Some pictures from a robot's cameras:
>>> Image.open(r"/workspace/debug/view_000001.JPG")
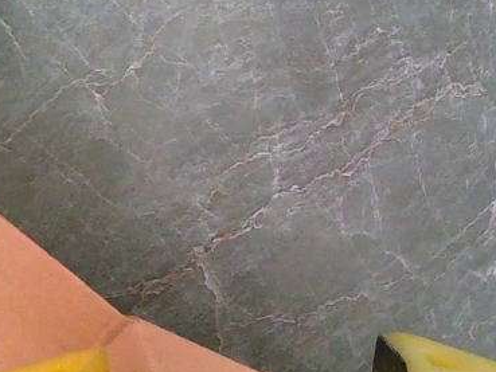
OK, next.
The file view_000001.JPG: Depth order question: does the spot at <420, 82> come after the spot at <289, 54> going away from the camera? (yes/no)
yes
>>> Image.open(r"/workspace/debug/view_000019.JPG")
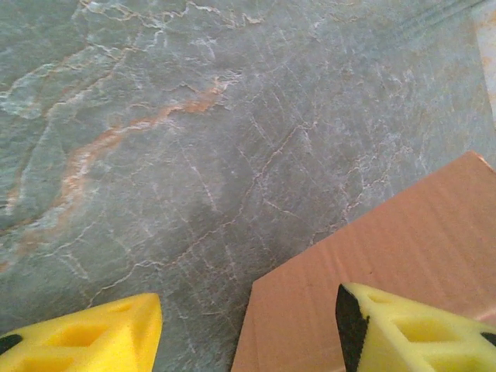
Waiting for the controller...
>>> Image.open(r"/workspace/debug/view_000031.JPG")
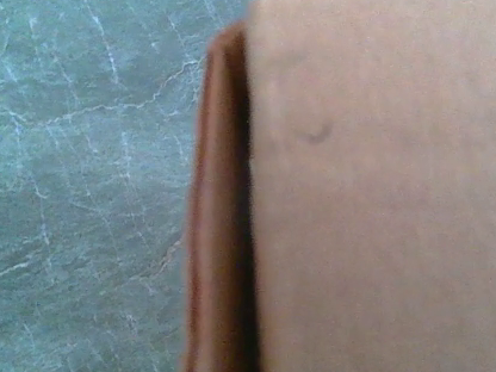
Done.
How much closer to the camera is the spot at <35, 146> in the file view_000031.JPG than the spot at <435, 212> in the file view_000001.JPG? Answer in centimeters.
6.9 centimeters
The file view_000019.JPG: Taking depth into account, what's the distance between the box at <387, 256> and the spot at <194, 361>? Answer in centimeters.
approx. 8.3 centimeters
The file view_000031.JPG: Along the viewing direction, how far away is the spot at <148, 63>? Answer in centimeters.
approx. 17.1 centimeters
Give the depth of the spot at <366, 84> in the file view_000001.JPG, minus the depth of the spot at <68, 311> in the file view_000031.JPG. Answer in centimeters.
3.4 centimeters
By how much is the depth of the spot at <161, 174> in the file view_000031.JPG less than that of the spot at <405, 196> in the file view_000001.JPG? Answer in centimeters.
3.4 centimeters
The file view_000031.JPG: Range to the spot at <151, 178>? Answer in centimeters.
approx. 16.9 centimeters
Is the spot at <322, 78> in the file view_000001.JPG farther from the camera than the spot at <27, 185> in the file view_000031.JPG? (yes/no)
yes
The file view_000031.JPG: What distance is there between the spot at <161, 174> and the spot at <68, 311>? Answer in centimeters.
approx. 5.5 centimeters
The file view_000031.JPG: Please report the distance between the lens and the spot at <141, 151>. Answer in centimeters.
approx. 16.7 centimeters
